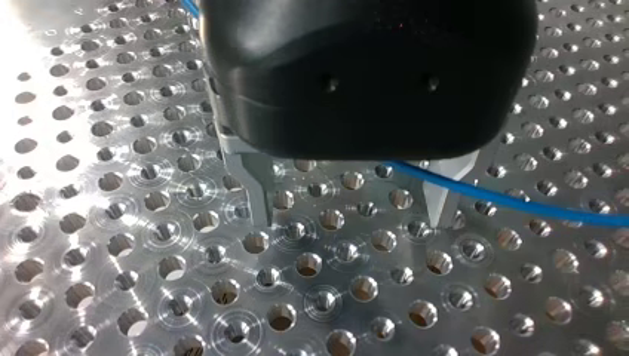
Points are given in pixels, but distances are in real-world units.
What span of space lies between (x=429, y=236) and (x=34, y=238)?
0.445ft

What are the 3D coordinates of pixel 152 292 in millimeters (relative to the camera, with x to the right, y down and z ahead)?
(-53, 32, 144)

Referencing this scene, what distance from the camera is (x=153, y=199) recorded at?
0.166m

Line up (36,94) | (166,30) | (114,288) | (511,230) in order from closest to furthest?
(114,288)
(511,230)
(36,94)
(166,30)

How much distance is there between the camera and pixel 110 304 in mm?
141

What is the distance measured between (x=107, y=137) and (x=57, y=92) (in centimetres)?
3.7

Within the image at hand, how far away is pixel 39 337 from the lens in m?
0.134

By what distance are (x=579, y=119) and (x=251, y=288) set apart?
0.163 metres

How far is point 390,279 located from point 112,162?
0.372ft

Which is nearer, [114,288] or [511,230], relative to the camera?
[114,288]

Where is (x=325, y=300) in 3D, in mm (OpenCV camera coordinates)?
(2, 35, 146)

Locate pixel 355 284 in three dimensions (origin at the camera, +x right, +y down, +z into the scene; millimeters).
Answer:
(12, 31, 150)

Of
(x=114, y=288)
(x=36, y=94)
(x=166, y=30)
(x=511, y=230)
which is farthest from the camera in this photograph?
(x=166, y=30)

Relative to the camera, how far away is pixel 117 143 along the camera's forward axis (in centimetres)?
17.9

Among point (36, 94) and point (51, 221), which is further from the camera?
point (36, 94)

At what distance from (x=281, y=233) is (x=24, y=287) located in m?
0.083

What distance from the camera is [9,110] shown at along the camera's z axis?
0.186 meters

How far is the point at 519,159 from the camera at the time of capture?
18.7 cm

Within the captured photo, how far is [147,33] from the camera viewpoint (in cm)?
22.1

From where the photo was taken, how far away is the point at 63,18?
0.224 metres

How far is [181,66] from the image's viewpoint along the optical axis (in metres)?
0.208

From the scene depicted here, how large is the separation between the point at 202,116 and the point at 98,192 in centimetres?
5.1

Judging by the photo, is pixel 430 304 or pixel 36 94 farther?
pixel 36 94
